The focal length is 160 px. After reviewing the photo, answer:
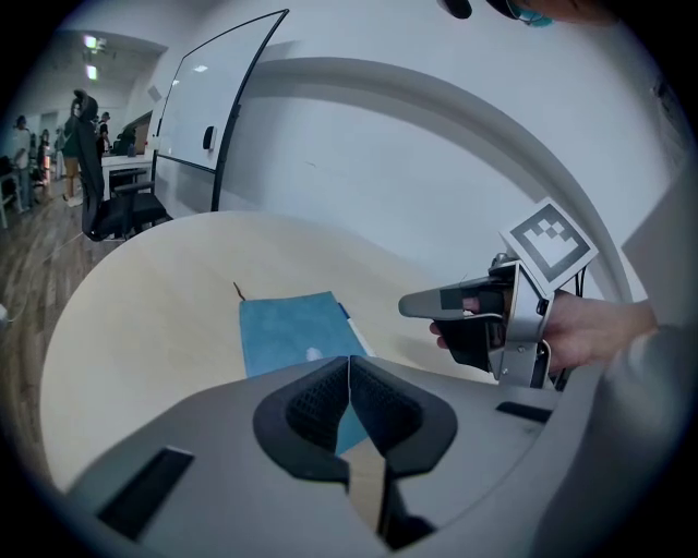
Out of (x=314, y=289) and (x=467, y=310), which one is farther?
(x=314, y=289)

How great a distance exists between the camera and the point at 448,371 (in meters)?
0.269

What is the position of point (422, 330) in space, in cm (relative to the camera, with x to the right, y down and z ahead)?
(16.8, 12.4, 35.1)

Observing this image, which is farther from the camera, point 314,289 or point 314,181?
point 314,181

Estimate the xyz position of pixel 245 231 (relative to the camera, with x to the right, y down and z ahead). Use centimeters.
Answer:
(-29.9, -13.2, 42.0)

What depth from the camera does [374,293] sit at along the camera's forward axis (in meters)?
0.408

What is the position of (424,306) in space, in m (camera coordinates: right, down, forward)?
(0.078, 0.031, 0.161)

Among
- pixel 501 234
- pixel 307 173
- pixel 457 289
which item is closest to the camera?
pixel 457 289

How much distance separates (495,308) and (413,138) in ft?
2.785

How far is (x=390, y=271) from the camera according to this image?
58.3cm

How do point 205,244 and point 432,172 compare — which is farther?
point 432,172

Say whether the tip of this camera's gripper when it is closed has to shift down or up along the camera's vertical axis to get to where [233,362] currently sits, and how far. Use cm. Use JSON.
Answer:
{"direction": "down", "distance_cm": 4.4}

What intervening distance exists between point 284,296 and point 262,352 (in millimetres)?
115

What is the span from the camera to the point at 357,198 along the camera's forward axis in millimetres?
789

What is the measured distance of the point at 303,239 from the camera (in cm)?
53.5

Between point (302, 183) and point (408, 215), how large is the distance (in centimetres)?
60.1

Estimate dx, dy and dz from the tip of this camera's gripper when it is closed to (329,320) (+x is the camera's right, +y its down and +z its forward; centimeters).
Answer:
(-4.0, 1.8, 15.0)

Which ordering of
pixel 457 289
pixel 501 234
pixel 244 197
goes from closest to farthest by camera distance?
pixel 457 289 → pixel 501 234 → pixel 244 197

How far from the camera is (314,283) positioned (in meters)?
0.344

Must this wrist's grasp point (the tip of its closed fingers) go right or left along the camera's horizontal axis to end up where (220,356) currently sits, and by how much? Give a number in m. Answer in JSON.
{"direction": "left", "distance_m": 0.156}

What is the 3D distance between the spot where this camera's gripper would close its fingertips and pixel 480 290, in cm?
11.8

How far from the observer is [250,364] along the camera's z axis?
6.21 inches

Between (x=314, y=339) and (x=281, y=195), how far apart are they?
37.89 inches

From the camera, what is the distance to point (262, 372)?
0.157 m

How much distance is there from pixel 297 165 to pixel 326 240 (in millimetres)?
568

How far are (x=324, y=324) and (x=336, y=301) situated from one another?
6.4cm

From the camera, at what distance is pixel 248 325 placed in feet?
0.642
